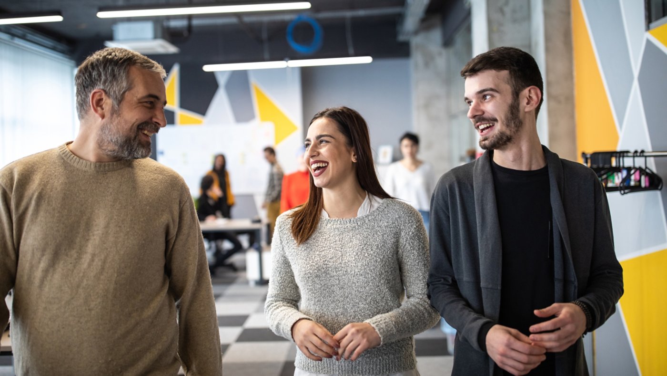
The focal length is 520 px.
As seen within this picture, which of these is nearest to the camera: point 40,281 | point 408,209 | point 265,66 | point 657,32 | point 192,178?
point 40,281

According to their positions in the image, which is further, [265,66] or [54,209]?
[265,66]

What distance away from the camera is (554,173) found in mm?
1430

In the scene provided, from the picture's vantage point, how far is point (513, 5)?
4.64 metres

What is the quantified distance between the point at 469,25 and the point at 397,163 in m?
2.96

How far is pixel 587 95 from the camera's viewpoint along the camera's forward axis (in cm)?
347

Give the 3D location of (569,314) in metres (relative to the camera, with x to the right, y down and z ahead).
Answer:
(0.58, 0.31, 1.28)

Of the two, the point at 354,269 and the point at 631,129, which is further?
the point at 631,129

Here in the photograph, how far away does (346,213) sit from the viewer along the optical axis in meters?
1.74

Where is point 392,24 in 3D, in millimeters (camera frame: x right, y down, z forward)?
(1153, -3173, 10062)

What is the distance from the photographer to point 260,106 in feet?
33.2

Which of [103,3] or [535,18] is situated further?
[103,3]

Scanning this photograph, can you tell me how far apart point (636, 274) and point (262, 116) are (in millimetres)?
8294

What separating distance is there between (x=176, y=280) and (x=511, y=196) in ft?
3.38

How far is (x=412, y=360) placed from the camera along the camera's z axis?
1.68 meters

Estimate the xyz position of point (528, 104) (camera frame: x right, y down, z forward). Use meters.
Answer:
(0.56, -0.24, 1.48)

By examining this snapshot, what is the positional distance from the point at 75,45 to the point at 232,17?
3.42 meters

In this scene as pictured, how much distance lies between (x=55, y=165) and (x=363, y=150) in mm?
953

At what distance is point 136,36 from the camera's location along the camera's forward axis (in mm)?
7730

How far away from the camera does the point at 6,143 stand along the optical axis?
27.1 feet

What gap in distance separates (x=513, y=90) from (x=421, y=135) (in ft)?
26.4

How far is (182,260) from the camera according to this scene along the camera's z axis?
5.17 feet

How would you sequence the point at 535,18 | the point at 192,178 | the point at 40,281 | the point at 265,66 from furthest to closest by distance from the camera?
the point at 192,178
the point at 265,66
the point at 535,18
the point at 40,281
